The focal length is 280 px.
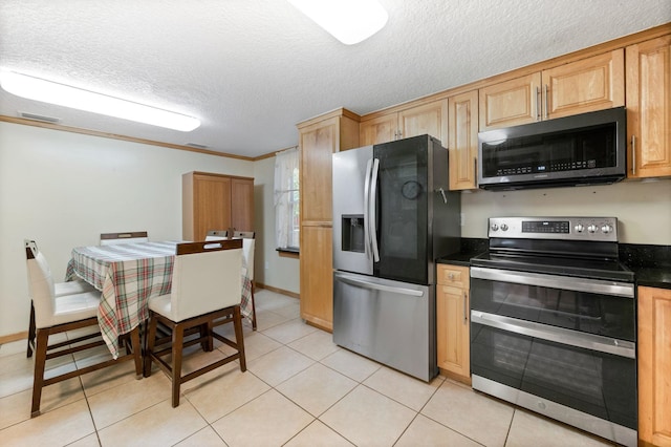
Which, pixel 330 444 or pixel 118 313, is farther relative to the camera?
pixel 118 313

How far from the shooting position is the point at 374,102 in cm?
256

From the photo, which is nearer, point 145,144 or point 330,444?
point 330,444

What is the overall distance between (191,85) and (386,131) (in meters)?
1.74

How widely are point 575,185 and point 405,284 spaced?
53.4 inches

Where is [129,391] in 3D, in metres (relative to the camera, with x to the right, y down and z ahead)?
(-1.45, 1.19, 1.94)

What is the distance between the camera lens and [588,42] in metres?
1.70

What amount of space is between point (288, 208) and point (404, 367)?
2809 millimetres

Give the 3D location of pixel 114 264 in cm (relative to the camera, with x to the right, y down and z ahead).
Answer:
(-154, 29, 192)

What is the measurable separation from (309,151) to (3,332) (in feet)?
11.9

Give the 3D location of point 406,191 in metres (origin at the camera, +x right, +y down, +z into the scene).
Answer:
(0.54, -0.24, 2.10)

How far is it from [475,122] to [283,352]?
2.55 metres

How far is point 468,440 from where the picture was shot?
152 cm

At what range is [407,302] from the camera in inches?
82.6

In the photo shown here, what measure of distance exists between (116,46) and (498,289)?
2850mm

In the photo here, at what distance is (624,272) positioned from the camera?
1.41m

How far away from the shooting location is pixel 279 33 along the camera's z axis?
5.25ft

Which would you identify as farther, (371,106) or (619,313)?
(371,106)

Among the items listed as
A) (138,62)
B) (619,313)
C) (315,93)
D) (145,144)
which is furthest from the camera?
(145,144)

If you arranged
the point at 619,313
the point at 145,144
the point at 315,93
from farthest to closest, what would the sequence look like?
the point at 145,144 > the point at 315,93 > the point at 619,313

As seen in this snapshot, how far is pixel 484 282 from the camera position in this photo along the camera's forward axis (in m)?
1.83

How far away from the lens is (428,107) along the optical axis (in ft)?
7.91

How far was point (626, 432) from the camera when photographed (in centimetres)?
142
